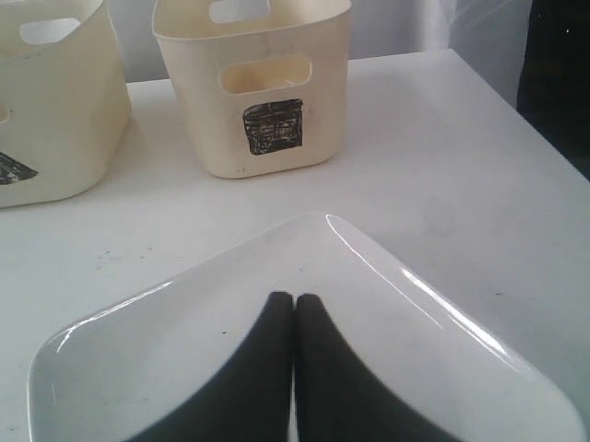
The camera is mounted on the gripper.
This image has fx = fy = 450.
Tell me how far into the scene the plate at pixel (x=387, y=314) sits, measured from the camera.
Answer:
Maybe 12.5 inches.
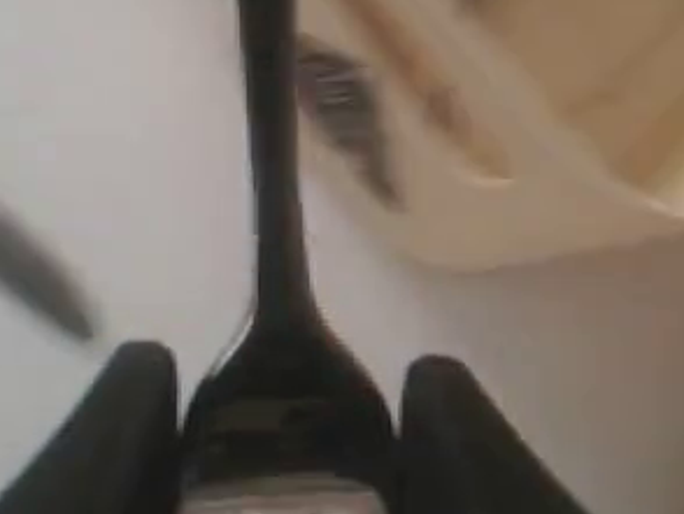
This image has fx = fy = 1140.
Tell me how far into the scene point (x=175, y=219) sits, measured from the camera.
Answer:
Maybe 15.1 inches.
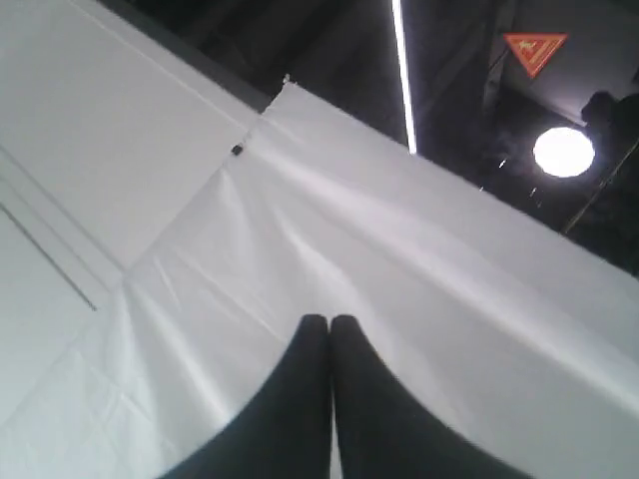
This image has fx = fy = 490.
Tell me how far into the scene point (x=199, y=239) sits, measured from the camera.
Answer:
Maybe 25.0 inches.
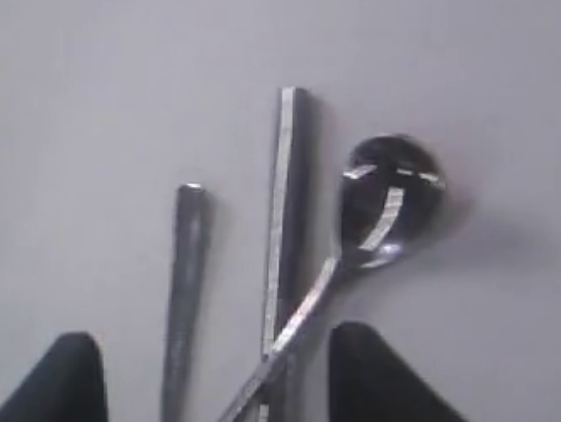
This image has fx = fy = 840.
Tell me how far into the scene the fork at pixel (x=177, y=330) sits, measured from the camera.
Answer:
Maybe 11.3 inches.
